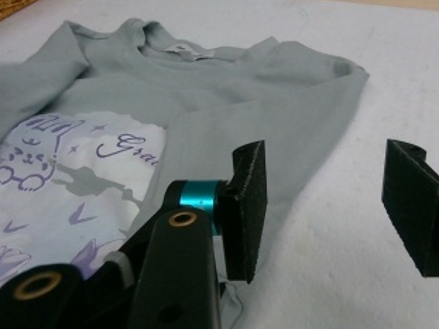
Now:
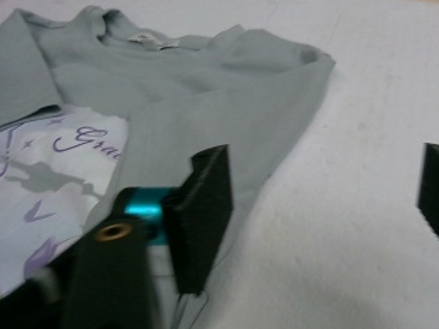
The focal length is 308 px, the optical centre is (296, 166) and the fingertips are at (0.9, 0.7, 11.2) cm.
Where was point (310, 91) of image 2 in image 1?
[344, 104]
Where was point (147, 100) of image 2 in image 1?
[184, 110]
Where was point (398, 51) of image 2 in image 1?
[433, 64]
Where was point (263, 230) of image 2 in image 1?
[296, 243]
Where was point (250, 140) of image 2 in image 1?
[284, 151]
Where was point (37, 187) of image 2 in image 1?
[80, 190]
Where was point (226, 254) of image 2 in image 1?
[261, 266]
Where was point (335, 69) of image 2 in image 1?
[368, 82]
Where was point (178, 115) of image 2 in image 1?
[214, 124]
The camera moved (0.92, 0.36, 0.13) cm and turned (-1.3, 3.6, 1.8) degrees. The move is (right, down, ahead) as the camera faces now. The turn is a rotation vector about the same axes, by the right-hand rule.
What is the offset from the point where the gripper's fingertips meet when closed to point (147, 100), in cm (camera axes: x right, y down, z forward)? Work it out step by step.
Match in image 1: (184, 110)
Lens distortion: small, but the point shifts too little to triangulate reliably
Depth ~ 25.2 cm
Right of the camera = (x - centre x) * depth / focal length = (147 - 296) * 25.2 / 308 = -12.2 cm
Down from the camera = (y - centre y) * depth / focal length = (100 - 166) * 25.2 / 308 = -5.4 cm
Offset = (right, down, depth) - fingertips = (-12.2, -5.4, 25.2) - (0.9, 0.7, 11.2) = (-13.1, -6.1, 14.0) cm
Between the fingers? no
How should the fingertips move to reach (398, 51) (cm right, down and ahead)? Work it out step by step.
Match in image 1: (433, 64)
Lens distortion: small
With the camera's turn undone = (433, 64) rotated by (1.3, -3.6, -1.8) degrees = (408, 55)
Disparity in x = 408 - 398 = 10 px
Pixels from centre = 408 - 296 = 112 px
Depth = (focal length * move right - pixels from centre * move ahead) / disparity = (308 * 0.92 - 112 * 0.13) / 10 = (283.36 - 14.56) / 10 = 268.8 / 10 = 26.9 cm
Right of the camera = (x - centre x) * depth / focal length = (398 - 296) * 26.9 / 308 = 8.9 cm
Down from the camera = (y - centre y) * depth / focal length = (51 - 166) * 26.9 / 308 = -10.0 cm
Offset = (right, down, depth) - fingertips = (8.9, -10.0, 26.9) - (0.9, 0.7, 11.2) = (8.0, -10.7, 15.7) cm
Between the fingers? no
